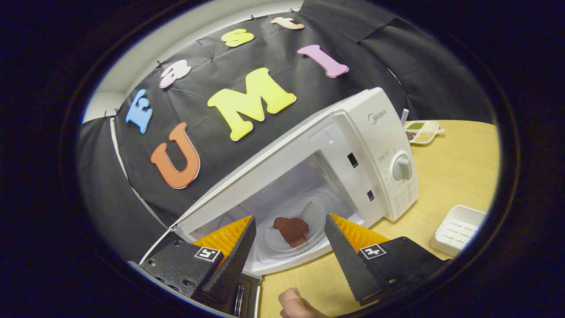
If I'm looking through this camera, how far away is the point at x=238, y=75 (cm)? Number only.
54.7

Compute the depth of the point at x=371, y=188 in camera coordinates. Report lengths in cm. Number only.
18.7

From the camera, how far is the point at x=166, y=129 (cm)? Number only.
55.2

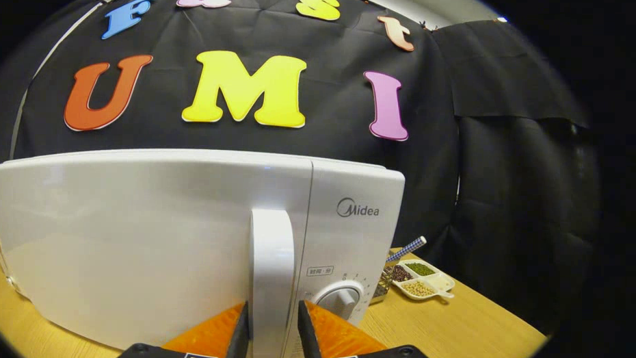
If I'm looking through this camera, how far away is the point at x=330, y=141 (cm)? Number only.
62.1

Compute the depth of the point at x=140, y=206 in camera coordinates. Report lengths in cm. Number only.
8.7

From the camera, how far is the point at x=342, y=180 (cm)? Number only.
12.3

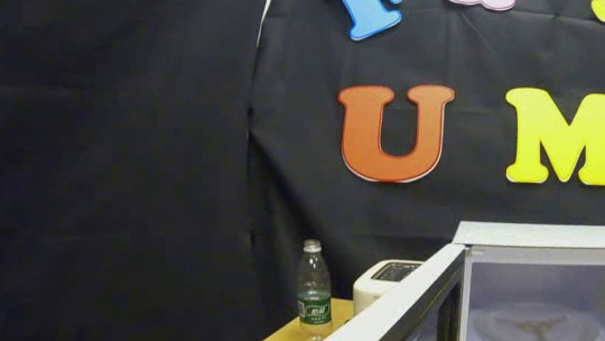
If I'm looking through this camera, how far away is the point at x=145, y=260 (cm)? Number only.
77.1

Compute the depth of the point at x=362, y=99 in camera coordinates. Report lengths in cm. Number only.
94.0

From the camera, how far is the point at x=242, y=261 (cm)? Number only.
95.7

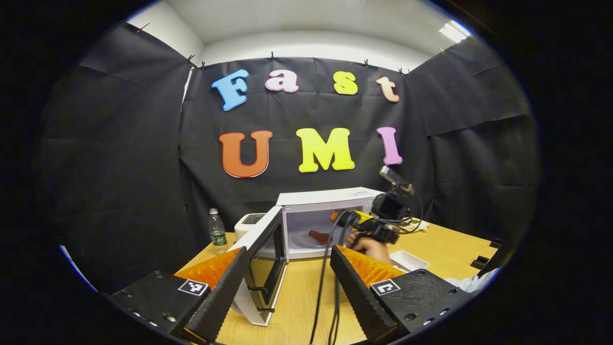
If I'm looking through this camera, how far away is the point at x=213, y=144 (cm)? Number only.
83.7

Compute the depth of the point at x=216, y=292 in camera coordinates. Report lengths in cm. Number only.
5.9

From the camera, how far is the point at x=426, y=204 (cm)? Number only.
97.7

